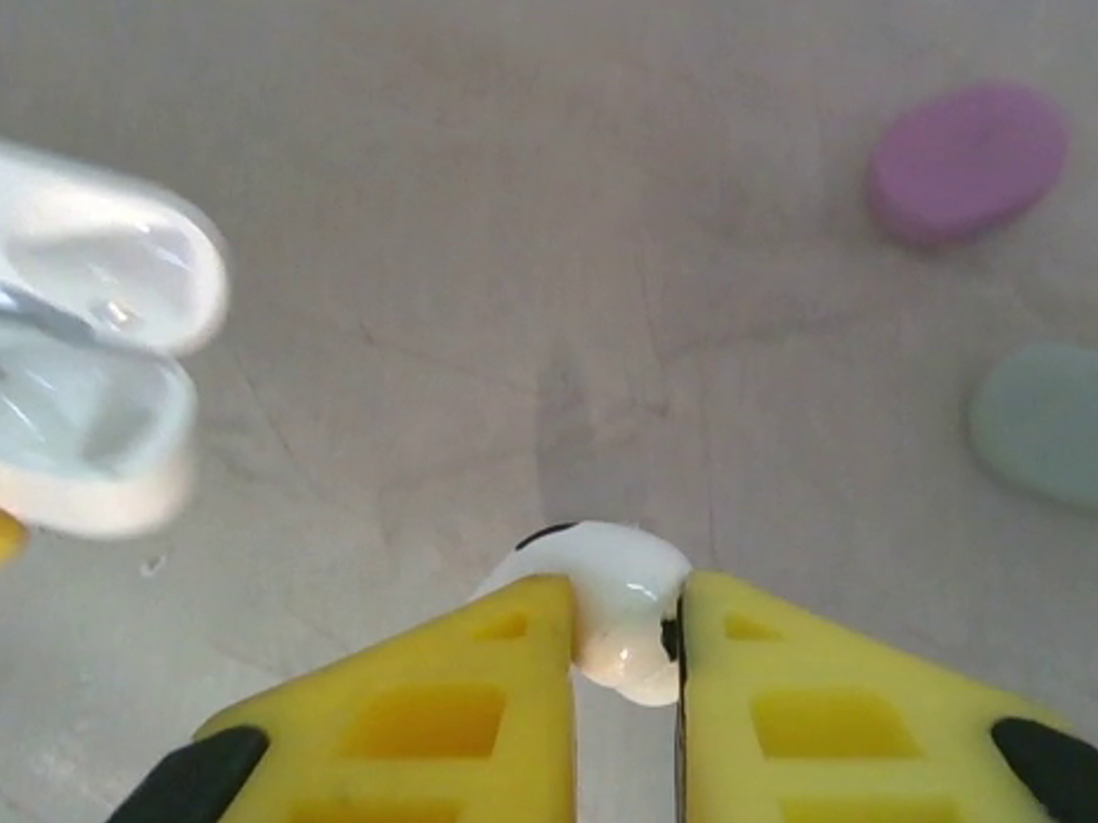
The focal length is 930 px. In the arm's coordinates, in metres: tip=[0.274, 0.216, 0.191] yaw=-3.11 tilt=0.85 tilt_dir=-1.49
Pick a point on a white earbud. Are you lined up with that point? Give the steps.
White earbud: pixel (628, 594)
Going straight down, the gripper lands at: (626, 628)
Gap right in the picture ≈ 0.001 m
Gap up in the picture ≈ 0.003 m
Picture right, in the arm's axes = (cos(yaw), sin(yaw)) = (cos(-3.11), sin(-3.11)) = (-1.000, -0.032)
Picture up, in the arm's axes = (-sin(yaw), cos(yaw)) = (0.032, -1.000)
Move = gap right * picture right + gap up * picture up = 0.001 * (-1.000, -0.032) + 0.003 * (0.032, -1.000) = (-0.001, -0.003) m
New position = tip + move = (0.274, 0.216) + (-0.001, -0.003) = (0.273, 0.213) m
Length of the move = sqrt((-0.001)^2 + (-0.003)^2) = 0.003 m
Lined up (within 0.02 m)? 0.003 < 0.02, so yes
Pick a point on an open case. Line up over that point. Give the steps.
Open case: pixel (31, 370)
Going straight down, the gripper lands at: (626, 628)
Gap right in the picture ≈ -0.079 m
Gap up in the picture ≈ 0.033 m
Picture right, in the arm's axes = (cos(yaw), sin(yaw)) = (cos(-3.11), sin(-3.11)) = (-1.000, -0.032)
Picture up, in the arm's axes = (-sin(yaw), cos(yaw)) = (0.032, -1.000)
Move = gap right * picture right + gap up * picture up = -0.079 * (-1.000, -0.032) + 0.033 * (0.032, -1.000) = (0.080, -0.030) m
New position = tip + move = (0.274, 0.216) + (0.080, -0.030) = (0.354, 0.186) m
Length of the move = sqrt(0.080^2 + (-0.030)^2) = 0.085 m
Lined up before the move (within 0.02 m)? 0.085 >= 0.02, so no
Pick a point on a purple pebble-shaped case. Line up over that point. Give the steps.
Purple pebble-shaped case: pixel (964, 161)
Going straight down, the gripper lands at: (626, 628)
Gap right in the picture ≈ 0.094 m
Gap up in the picture ≈ 0.132 m
Picture right, in the arm's axes = (cos(yaw), sin(yaw)) = (cos(-3.11), sin(-3.11)) = (-1.000, -0.032)
Picture up, in the arm's axes = (-sin(yaw), cos(yaw)) = (0.032, -1.000)
Move = gap right * picture right + gap up * picture up = 0.094 * (-1.000, -0.032) + 0.132 * (0.032, -1.000) = (-0.090, -0.135) m
New position = tip + move = (0.274, 0.216) + (-0.090, -0.135) = (0.184, 0.081) m
Length of the move = sqrt((-0.090)^2 + (-0.135)^2) = 0.162 m
Lined up before the move (within 0.02 m)? 0.162 >= 0.02, so no
